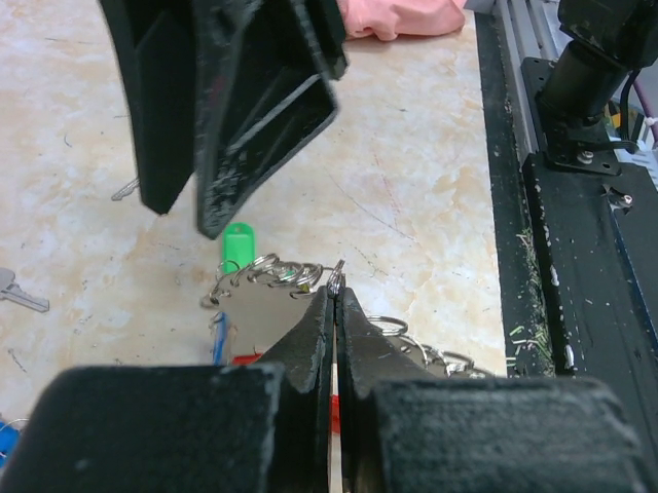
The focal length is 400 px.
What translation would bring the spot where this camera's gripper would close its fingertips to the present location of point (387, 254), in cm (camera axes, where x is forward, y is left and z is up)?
(14.9, -3.8, 1.4)

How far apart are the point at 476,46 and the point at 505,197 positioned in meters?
0.252

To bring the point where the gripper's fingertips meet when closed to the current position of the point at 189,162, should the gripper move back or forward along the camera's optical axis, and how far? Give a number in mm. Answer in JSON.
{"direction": "forward", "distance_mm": 34}

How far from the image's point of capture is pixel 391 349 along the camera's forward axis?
8.9 centimetres

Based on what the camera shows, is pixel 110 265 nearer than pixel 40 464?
No

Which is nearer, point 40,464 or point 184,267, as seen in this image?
point 40,464

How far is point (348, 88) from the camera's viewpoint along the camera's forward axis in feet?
1.382

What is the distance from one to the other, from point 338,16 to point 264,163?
0.214ft

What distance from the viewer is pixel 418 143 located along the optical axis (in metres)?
0.380

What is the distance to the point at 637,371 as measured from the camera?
25.9cm

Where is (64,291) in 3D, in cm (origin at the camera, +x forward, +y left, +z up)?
(25.3, 17.2, -2.8)

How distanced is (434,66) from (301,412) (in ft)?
1.625

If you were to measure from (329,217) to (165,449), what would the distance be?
0.286 metres

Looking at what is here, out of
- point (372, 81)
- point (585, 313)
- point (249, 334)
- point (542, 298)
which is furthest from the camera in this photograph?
point (372, 81)

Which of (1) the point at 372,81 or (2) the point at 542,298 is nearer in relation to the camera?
(2) the point at 542,298

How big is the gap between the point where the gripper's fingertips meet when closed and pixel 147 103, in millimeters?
106

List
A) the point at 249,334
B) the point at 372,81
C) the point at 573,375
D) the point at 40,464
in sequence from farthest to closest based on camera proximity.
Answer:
the point at 372,81 > the point at 573,375 > the point at 249,334 > the point at 40,464

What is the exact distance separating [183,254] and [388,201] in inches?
6.41

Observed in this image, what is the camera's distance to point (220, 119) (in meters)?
0.139

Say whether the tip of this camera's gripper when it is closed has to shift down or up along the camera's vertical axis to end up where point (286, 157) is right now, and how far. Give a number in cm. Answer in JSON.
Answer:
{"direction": "up", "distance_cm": 5.8}

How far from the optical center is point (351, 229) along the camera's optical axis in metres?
0.308

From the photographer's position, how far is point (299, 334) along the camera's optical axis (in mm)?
99

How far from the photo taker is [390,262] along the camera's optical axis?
0.294 metres

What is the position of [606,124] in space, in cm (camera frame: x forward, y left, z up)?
(44.7, -30.6, 13.8)

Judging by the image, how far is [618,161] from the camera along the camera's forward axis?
0.380 meters

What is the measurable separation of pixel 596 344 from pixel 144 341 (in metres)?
0.293

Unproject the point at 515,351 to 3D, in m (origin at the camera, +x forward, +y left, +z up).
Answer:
(0.279, -0.127, -0.073)
